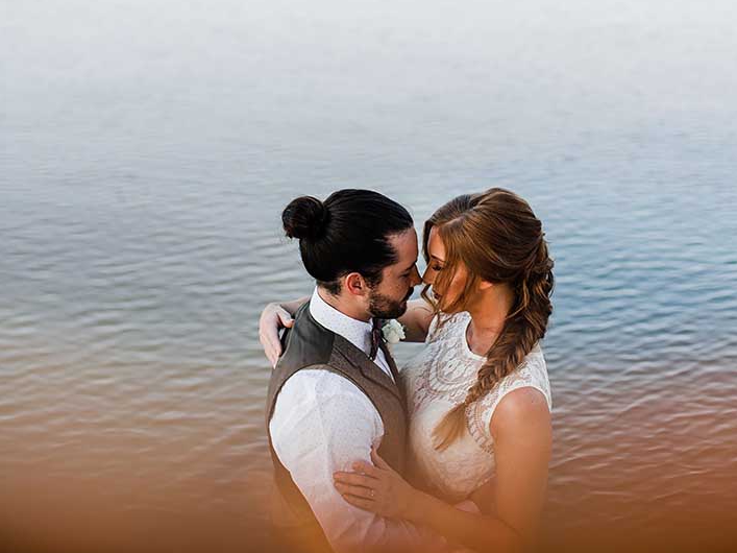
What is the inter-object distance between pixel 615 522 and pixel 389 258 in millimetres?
2415

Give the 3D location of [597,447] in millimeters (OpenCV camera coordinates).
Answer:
(1026, 762, 5814)

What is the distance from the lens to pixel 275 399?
334 centimetres

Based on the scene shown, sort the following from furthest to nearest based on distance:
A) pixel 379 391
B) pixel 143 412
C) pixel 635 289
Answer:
pixel 635 289, pixel 143 412, pixel 379 391

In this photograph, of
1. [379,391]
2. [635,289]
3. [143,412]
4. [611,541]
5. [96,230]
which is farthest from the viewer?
[96,230]

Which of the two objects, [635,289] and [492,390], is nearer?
[492,390]

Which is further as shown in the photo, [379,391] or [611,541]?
[611,541]

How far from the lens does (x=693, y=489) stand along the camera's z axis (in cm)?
545

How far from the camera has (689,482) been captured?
5487mm

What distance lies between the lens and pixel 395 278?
337cm

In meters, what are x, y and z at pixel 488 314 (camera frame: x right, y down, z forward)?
(0.33, 0.10, 3.57)

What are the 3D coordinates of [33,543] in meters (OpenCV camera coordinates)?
(-1.29, 1.03, 5.08)

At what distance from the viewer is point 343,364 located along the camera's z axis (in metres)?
3.32

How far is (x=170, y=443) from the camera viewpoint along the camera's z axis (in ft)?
19.3

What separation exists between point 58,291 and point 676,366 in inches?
142

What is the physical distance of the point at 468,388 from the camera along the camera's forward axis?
138 inches

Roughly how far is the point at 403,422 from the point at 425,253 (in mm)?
465

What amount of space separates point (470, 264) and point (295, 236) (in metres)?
0.46

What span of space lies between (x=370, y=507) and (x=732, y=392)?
3.51 metres

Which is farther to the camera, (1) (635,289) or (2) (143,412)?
(1) (635,289)

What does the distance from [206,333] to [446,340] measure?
3.60m

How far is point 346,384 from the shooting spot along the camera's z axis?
3.28 meters

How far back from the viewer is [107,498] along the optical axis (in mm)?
5441
